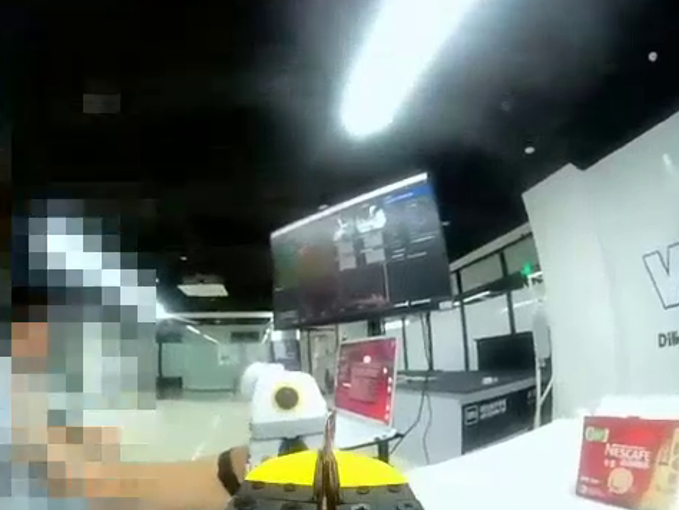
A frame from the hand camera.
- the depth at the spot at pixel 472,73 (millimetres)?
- 1523 mm
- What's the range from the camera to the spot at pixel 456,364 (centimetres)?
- 418.8 cm
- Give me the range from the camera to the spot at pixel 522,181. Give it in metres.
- 2.479 m
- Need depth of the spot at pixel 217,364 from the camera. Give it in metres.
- 4.127 m
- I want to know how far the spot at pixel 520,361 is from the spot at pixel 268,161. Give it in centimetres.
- 312.5 cm
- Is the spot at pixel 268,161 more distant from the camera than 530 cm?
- no
